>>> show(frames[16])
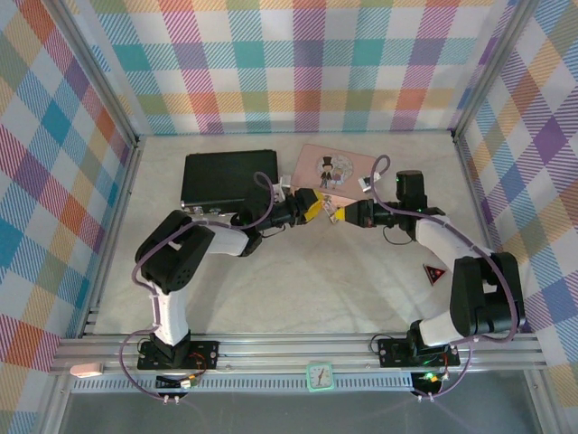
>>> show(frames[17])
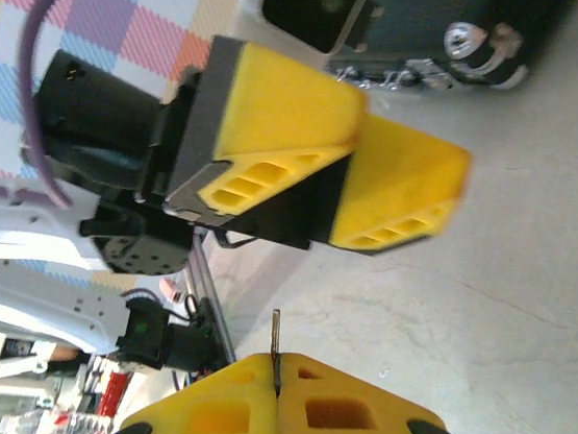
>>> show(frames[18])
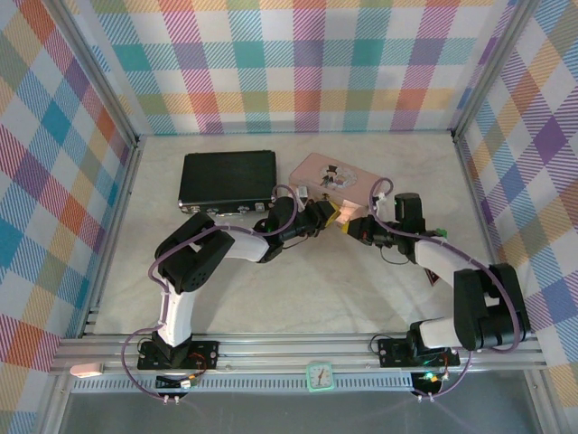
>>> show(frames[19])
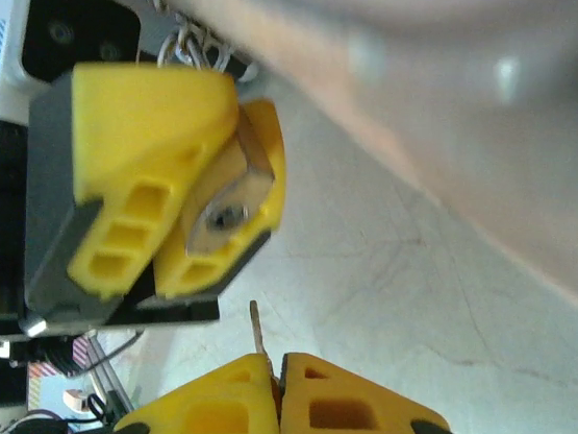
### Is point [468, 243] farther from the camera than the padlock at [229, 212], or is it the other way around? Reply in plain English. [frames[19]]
The more distant is point [468, 243].

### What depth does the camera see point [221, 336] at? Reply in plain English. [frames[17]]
Estimated at 56.0 cm.

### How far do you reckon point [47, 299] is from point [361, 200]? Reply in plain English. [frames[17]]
It comes to 40.0 cm.

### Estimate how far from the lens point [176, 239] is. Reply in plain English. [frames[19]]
Close to 10.9 cm.

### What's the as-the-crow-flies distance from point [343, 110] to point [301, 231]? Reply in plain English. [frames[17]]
Approximately 8.8 cm.

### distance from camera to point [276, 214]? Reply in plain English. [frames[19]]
Its depth is about 11.7 cm.

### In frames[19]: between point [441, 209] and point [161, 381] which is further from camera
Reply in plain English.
It's point [161, 381].

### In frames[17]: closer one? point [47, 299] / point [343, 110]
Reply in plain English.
Point [343, 110] sits closer.

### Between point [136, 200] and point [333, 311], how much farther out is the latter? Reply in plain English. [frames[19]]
13.8 cm behind.

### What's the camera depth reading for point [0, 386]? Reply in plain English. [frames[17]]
Around 119.7 cm.

